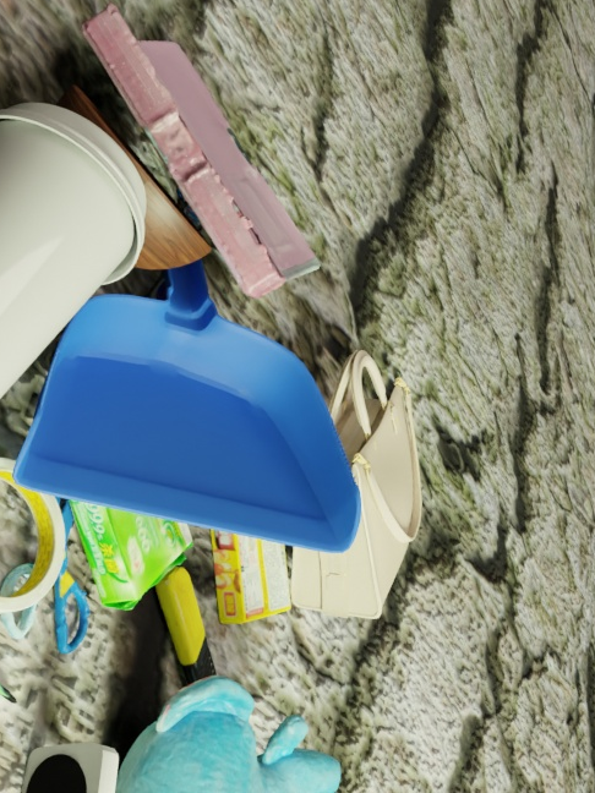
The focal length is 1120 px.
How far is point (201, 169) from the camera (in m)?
0.843
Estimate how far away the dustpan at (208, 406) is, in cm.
80.4
